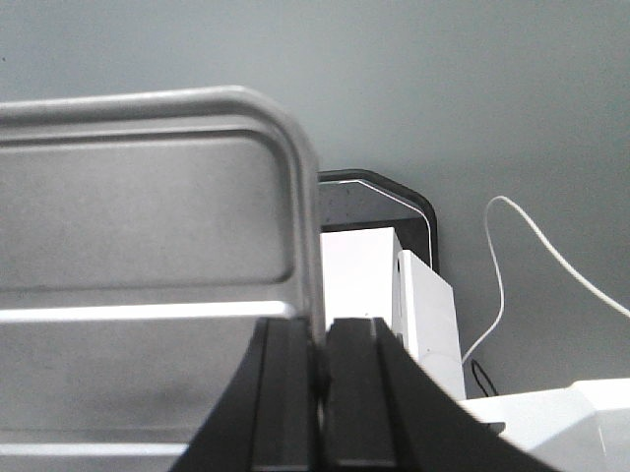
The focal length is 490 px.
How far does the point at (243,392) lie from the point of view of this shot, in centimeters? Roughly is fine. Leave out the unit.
8
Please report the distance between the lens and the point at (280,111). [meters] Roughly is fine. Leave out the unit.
0.12
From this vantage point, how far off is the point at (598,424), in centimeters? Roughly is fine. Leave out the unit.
40
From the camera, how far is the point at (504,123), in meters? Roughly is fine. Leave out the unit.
0.88
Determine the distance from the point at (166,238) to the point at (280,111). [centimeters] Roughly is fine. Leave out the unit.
4
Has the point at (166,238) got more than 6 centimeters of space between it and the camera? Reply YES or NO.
YES.
